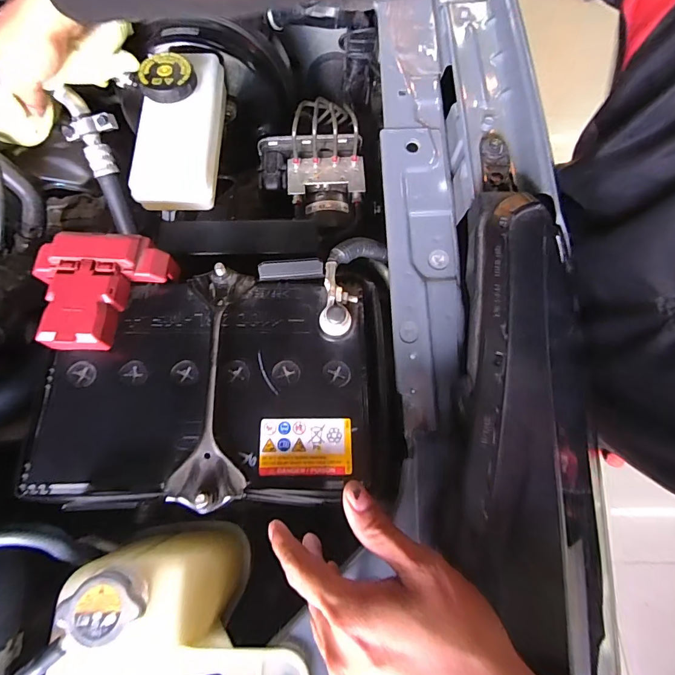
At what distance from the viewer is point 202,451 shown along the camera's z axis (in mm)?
309

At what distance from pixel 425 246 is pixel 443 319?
0.073 meters

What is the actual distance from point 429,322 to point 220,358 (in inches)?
7.07

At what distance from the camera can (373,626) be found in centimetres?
21.8

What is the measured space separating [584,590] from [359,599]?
148 mm

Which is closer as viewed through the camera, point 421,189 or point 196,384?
point 196,384

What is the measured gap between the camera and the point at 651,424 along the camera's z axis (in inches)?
11.50

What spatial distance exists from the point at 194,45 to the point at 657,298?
1.689 ft

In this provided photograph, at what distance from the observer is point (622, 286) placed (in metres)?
0.268

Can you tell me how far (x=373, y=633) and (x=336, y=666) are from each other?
0.099ft

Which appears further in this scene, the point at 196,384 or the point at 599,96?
the point at 599,96

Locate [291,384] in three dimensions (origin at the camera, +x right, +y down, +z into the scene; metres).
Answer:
(-0.038, 0.036, 0.333)

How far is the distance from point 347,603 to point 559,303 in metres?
0.250

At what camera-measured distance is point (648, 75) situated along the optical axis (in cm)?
18.9

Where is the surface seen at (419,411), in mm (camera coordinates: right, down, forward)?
(66, 59, 344)

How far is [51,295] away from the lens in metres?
0.314

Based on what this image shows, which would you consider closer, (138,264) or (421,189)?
(138,264)

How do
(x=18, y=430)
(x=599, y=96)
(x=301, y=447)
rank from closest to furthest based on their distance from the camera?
(x=301, y=447)
(x=18, y=430)
(x=599, y=96)

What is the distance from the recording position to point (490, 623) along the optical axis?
221 millimetres

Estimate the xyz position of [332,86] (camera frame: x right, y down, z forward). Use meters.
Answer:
(-0.010, -0.426, 0.655)

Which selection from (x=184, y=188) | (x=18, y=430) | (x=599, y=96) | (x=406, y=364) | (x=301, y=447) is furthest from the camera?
(x=599, y=96)

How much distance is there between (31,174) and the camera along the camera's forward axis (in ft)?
1.753

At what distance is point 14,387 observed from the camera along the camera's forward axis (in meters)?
0.402
